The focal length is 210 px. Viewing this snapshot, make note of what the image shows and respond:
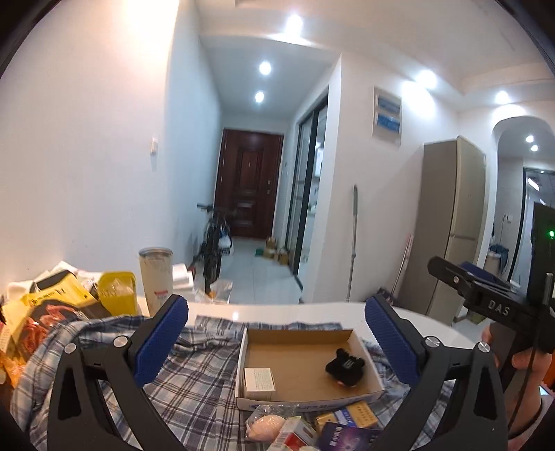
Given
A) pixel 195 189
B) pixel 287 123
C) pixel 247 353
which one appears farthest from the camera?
pixel 287 123

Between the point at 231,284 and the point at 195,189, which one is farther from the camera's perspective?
the point at 195,189

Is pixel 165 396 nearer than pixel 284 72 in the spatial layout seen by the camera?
Yes

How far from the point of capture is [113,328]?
0.270 m

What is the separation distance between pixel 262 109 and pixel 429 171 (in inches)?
113.55

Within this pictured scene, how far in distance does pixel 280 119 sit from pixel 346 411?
167.21 inches

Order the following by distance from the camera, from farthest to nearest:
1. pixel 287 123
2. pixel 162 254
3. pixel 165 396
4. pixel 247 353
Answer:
pixel 287 123
pixel 162 254
pixel 247 353
pixel 165 396

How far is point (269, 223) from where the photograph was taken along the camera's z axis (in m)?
4.295

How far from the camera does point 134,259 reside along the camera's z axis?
1027 mm

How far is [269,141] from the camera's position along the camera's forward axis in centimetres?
395.5

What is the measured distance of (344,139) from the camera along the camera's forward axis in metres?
1.490

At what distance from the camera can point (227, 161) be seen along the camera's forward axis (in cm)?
391.6

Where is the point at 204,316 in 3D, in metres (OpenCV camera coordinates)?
(-0.184, 0.208, 0.489)

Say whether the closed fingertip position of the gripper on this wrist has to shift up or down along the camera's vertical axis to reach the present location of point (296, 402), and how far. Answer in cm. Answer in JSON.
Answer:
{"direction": "down", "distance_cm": 20.8}

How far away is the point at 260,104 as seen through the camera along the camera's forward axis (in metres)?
3.050

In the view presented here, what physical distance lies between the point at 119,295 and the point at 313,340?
17.15 inches

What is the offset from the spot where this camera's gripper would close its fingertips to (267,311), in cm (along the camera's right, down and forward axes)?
(-2.8, 18.0, 43.4)

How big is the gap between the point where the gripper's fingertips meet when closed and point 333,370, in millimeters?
299

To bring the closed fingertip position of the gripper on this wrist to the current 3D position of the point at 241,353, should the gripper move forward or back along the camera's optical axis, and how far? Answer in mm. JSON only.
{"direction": "forward", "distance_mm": 201}

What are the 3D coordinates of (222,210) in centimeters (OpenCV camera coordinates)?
(-53.9, -23.9, 205.9)

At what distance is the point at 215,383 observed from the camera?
29.0 centimetres

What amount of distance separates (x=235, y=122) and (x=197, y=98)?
2.166 m

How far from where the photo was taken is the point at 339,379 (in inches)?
11.96

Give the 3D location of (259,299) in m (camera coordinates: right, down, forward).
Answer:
(-0.183, 0.665, 2.086)

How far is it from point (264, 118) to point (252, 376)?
14.147 feet

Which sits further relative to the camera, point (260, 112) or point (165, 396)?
point (260, 112)

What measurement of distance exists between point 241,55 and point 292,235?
2.417 metres
